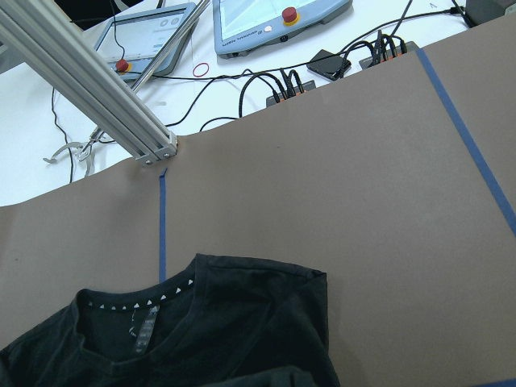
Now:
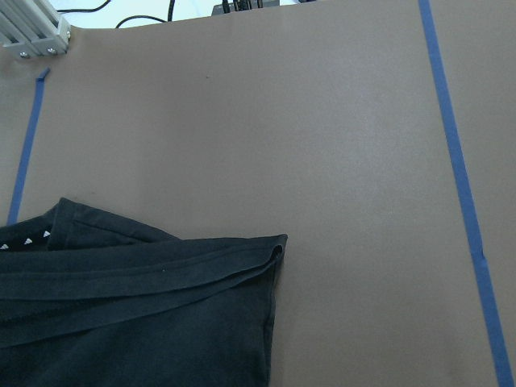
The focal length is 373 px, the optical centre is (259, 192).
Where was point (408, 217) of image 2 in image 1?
[453, 210]
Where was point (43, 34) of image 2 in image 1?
[161, 145]
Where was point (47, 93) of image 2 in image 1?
[169, 185]
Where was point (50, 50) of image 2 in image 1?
[165, 155]
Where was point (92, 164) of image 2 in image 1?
[211, 226]
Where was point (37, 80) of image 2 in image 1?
[159, 177]
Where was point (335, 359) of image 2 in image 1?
[425, 323]
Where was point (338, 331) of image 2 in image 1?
[422, 303]
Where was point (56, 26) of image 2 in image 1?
[168, 137]
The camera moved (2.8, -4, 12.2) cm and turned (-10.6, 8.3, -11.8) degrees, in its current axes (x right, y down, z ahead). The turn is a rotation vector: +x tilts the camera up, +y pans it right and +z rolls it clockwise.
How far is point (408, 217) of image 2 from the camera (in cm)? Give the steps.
Match in image 1: (453, 210)
Lens distortion: small
Corrected for the turn = (453, 210) rotated by (10.6, -8.3, 11.8) degrees = (389, 174)
Disparity in y = 174 - 217 = -43 px
Pixels from centre = 174 - 192 = -18 px
Depth = (focal length * move down - pixels from centre * move ahead) / disparity = (373 * (-4) - (-18) * 12.2) / (-43) = (-1492 - (-219.6)) / (-43) = -1272.4 / (-43) = 29.6 cm
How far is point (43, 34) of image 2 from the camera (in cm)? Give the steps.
Match in image 1: (161, 145)
Lens distortion: small
Corrected for the turn = (161, 145) rotated by (10.6, -8.3, 11.8) degrees = (115, 41)
Disparity in x = 115 - 43 = 72 px
Pixels from centre = 115 - 259 = -144 px
Depth = (focal length * move right - pixels from centre * move ahead) / disparity = (373 * 2.8 - (-144) * 12.2) / 72 = (1044.4 - (-1756.8)) / 72 = 2801.2 / 72 = 38.9 cm
